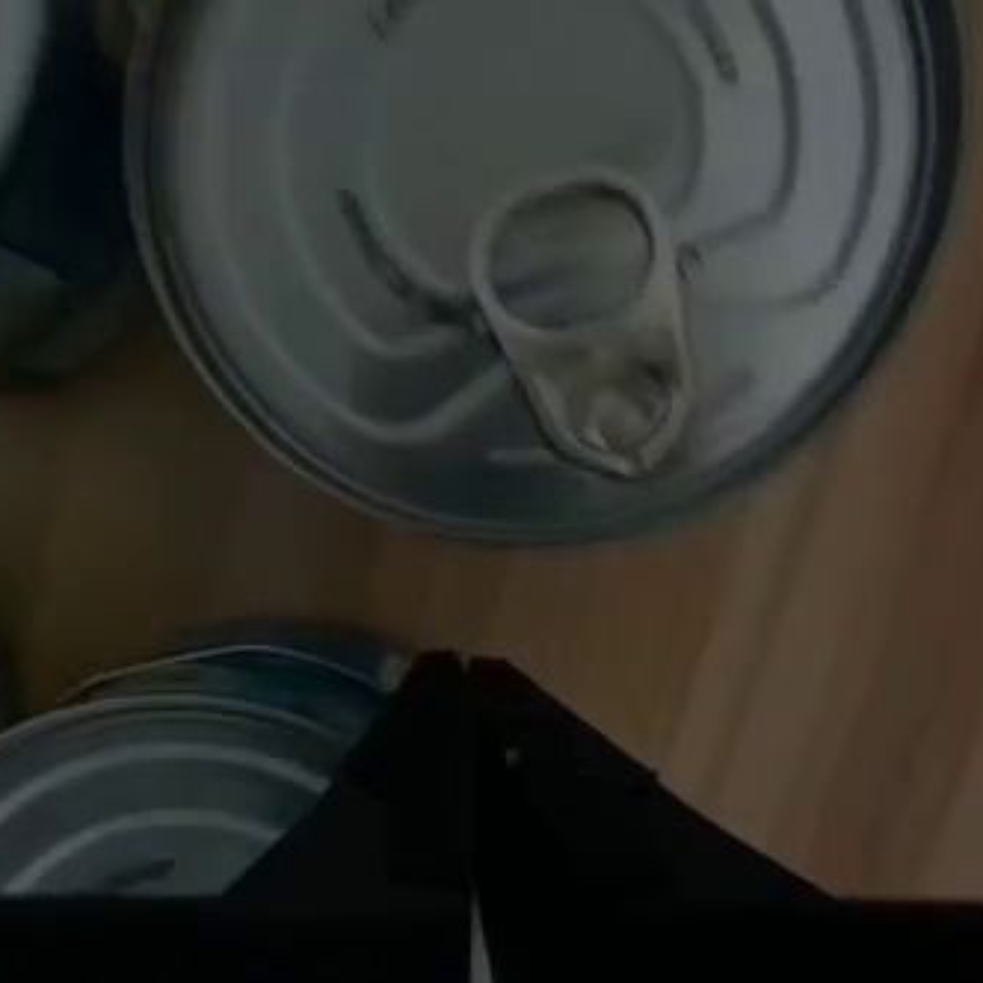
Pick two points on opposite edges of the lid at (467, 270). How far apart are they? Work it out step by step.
Physical size ≈ 8.3 cm
Opposite edges: (155, 270), (922, 270)
Size in pixels = 922 - 155 = 767 px
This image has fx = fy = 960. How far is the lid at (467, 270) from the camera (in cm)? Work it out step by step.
Distance = focal length × physical size / size in pixels = 960 × 8.3 / 767 = 10.4 cm
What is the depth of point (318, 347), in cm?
10.6
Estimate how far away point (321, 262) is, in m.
0.106
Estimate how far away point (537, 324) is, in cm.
10.4
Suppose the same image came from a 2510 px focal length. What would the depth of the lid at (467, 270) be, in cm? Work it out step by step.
Distance = focal length × physical size / size in pixels = 2510 × 8.3 / 767 = 27.2 cm
